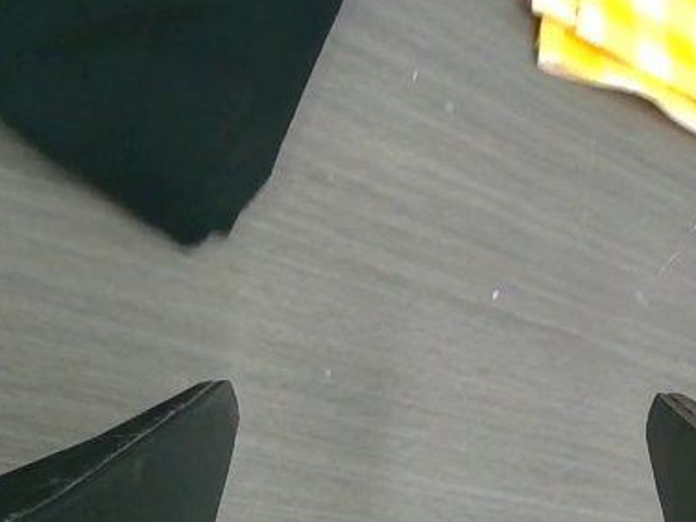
(1) Fingertips to the black cloth at [139, 23], what's the distance? Use millimeters. Return JSON.
Solution: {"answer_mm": 202}
